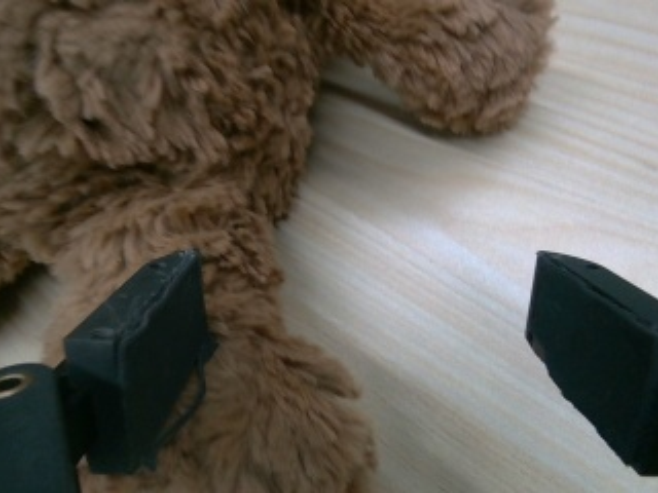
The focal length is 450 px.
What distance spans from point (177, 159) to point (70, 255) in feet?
0.138

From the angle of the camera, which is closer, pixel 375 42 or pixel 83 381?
pixel 83 381

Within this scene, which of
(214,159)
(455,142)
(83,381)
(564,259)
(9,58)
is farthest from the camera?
(455,142)

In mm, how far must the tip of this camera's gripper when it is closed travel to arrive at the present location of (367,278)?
43

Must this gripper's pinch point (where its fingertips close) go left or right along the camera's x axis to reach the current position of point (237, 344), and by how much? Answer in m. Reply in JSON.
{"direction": "left", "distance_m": 0.029}

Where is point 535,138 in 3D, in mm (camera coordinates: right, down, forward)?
(79, -41, 170)

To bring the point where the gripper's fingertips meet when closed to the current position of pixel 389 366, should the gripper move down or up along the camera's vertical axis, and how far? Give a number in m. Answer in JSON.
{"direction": "down", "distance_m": 0.031}

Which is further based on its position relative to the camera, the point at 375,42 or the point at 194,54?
the point at 375,42

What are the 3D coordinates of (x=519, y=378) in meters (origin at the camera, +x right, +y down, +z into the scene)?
(0.056, 0.039, 0.132)

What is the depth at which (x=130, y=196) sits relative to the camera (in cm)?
13.1

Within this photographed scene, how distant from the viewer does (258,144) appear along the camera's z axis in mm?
157

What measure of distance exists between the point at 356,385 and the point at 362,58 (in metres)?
0.118

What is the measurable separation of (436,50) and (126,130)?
0.346 feet

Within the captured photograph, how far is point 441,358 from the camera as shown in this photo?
0.138 m

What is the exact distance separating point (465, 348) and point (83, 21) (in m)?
0.144

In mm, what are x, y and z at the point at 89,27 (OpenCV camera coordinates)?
(-65, -59, 120)

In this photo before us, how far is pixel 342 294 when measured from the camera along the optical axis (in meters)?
0.154

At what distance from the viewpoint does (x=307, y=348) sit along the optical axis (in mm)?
107

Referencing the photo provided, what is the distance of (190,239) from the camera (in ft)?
0.398

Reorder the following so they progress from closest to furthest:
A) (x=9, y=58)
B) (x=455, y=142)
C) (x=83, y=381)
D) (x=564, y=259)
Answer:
1. (x=83, y=381)
2. (x=564, y=259)
3. (x=9, y=58)
4. (x=455, y=142)

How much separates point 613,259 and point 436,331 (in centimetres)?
6.2

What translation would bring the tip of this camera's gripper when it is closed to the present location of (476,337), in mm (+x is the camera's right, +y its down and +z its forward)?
(37, 22, 27)

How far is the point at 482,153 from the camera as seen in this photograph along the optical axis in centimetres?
17.1

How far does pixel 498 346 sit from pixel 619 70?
12.8 centimetres

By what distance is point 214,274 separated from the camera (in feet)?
0.388

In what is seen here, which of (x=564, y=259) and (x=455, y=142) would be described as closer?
(x=564, y=259)

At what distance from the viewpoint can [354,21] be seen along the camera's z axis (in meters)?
0.160
